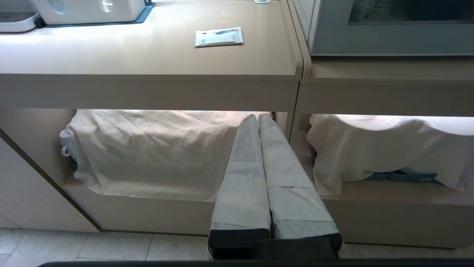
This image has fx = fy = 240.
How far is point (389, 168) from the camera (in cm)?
81.4
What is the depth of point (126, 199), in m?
0.903
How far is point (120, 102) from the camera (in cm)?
56.1
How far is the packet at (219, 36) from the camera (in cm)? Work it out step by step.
Real span: about 12.1 cm
Edges: (194, 39), (242, 35)
Apparent span = sqrt((242 - 194)^2 + (39 - 35)^2) = 48 px
Depth = focal length * real span / apparent span = 240 * 12.1 / 48 = 60.5 cm
